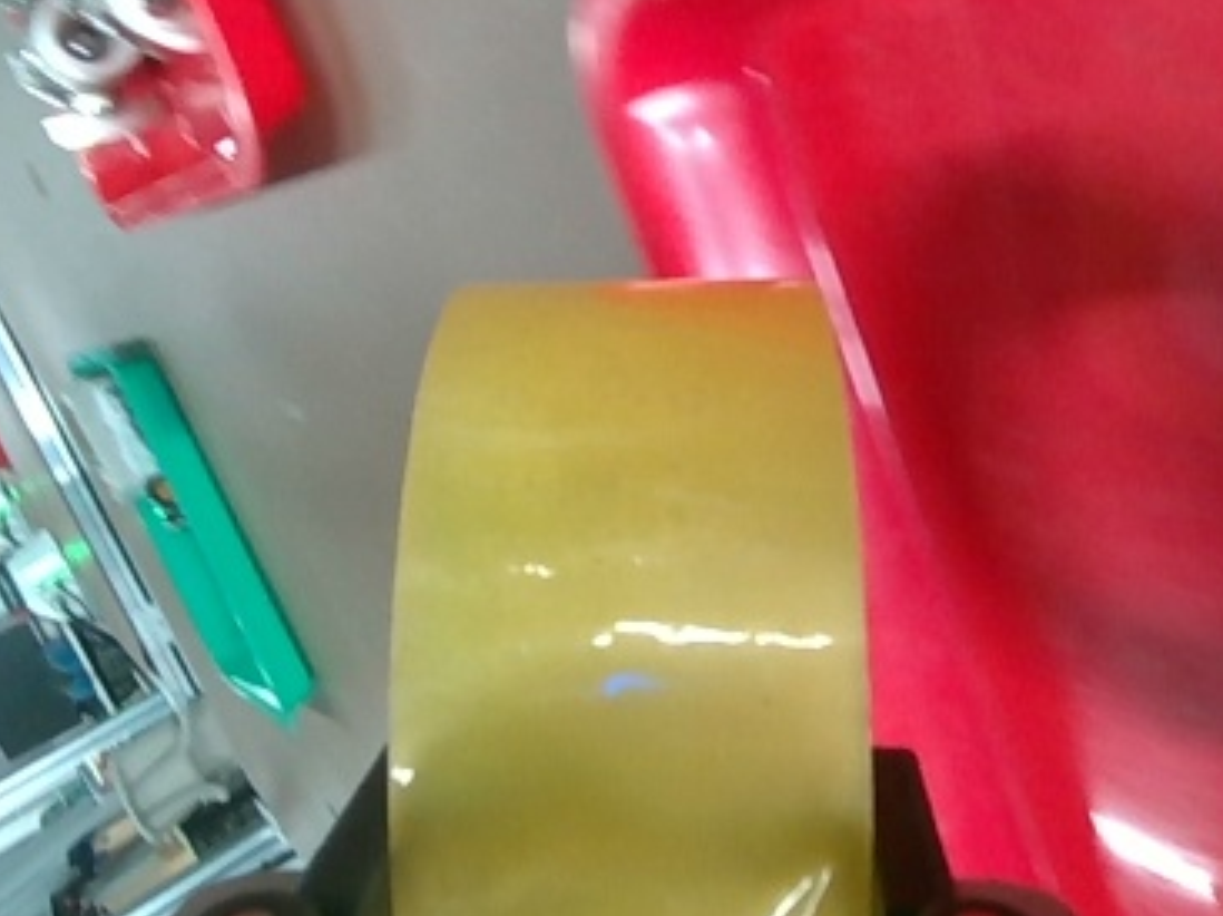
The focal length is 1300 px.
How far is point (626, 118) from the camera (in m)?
0.26
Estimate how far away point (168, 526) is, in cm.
104.5
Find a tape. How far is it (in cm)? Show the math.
Position in the image: (626, 800)
Endpoints: (392, 705), (863, 696)
Apparent size = √((863 - 392)² + (705 - 696)²) = 471 px
Physical size ≈ 4.8 cm
Depth = focal length · physical size / apparent size = 1300 · 4.8 / 471 = 13.2 cm
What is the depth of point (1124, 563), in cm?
24.3
